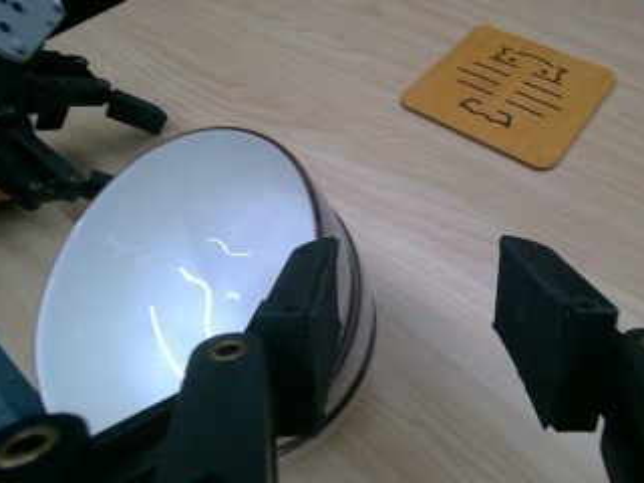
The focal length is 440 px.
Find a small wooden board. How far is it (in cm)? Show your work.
Position in the image: (508, 89)
Edge pixels: (443, 58), (583, 124)
Apparent size = √((583 - 443)² + (124 - 58)²) = 155 px
Real size ≈ 13.7 cm
Depth = focal length × real size / apparent size = 440 × 13.7 / 155 = 38.9 cm
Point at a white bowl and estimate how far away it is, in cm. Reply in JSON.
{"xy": [188, 234], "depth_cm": 19.1}
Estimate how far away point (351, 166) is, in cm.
33.4
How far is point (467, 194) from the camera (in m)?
0.32
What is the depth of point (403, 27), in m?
0.44
